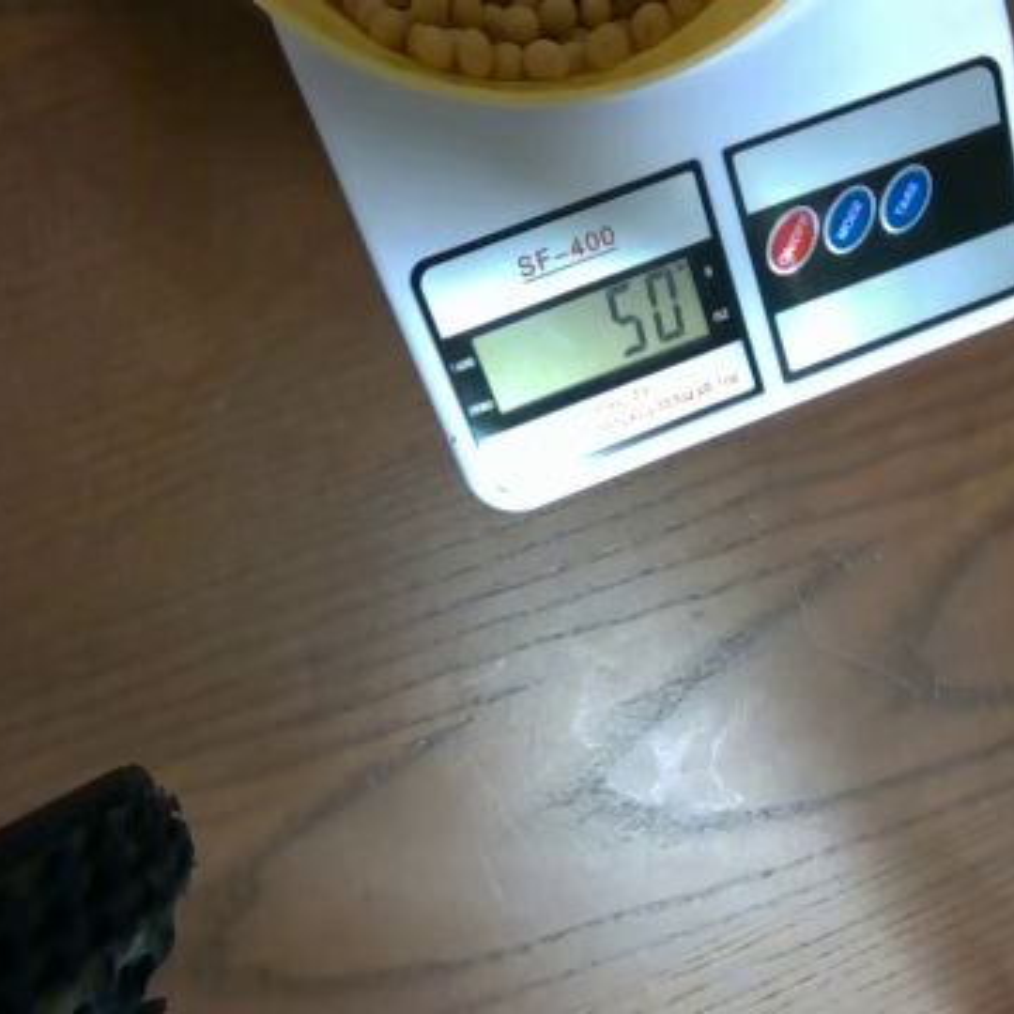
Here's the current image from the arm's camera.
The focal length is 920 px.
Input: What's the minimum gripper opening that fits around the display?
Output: Around 0.018 meters
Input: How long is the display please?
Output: Around 0.052 meters
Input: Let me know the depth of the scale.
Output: Around 0.205 meters
